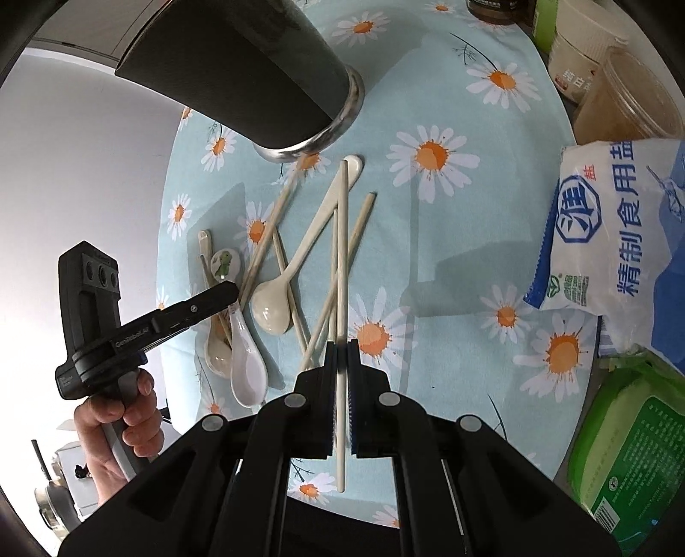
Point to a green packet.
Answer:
(632,453)

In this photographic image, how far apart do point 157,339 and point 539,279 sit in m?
0.252

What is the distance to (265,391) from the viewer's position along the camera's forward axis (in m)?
0.208

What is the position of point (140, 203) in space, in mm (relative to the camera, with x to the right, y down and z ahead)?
(-1100, -447, 1094)

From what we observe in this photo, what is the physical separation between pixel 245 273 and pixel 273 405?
175mm

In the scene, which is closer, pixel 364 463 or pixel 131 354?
pixel 131 354

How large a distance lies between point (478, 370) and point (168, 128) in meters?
1.819

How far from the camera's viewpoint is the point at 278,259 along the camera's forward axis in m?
0.210

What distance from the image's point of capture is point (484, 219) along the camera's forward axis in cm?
14.6

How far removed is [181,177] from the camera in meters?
0.284

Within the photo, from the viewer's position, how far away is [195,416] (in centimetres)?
27.6

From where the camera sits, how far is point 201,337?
25.9cm

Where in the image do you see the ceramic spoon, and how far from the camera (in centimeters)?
(244,342), 22.3 centimeters

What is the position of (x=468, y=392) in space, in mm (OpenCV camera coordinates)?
(86, 72, 150)

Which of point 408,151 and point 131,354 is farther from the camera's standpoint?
point 408,151

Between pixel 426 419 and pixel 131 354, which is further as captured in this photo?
pixel 131 354

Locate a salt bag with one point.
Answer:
[621, 240]

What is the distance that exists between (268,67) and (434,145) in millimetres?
121

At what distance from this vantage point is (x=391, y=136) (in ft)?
0.560

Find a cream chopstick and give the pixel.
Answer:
[340,265]

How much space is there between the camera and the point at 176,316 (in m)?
0.162
